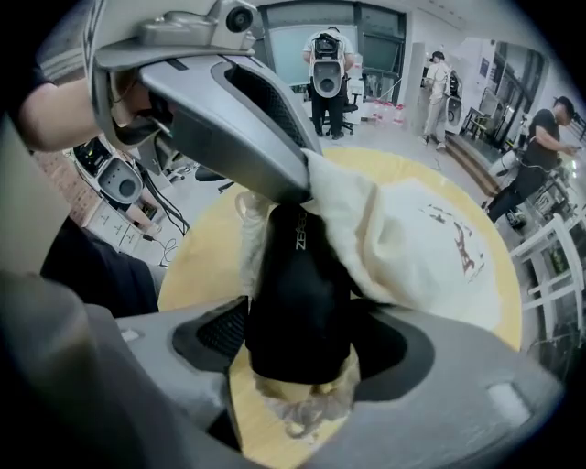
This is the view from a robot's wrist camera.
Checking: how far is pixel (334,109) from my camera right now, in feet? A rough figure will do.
5

